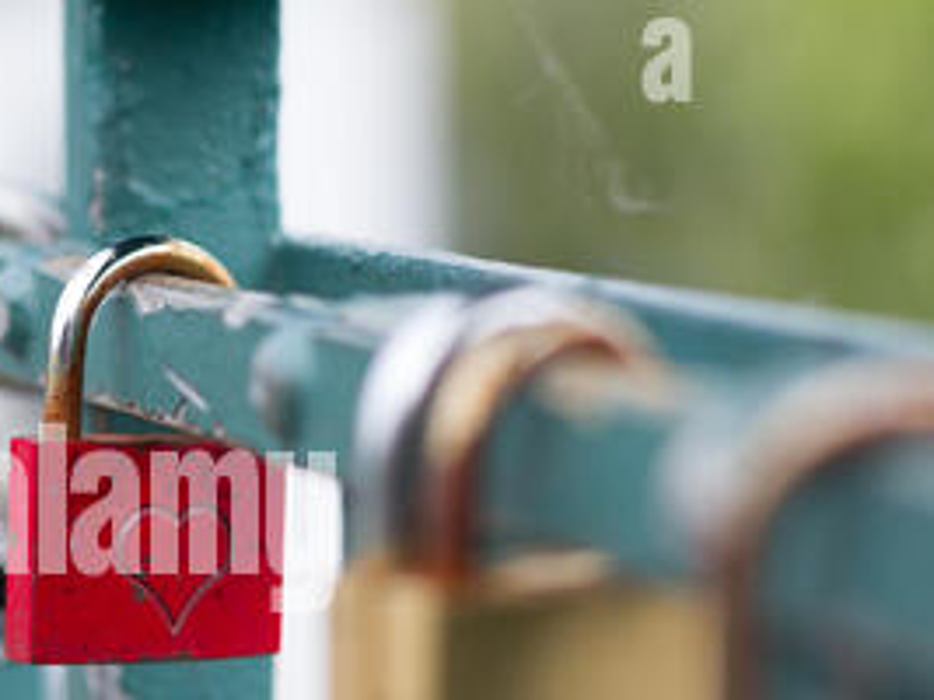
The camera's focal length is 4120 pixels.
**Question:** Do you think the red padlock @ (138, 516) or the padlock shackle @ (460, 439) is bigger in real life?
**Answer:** red padlock

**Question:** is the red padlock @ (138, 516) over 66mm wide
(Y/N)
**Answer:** N

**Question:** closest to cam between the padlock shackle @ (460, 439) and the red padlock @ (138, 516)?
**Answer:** padlock shackle

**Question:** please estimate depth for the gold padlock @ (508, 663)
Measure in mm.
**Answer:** 417

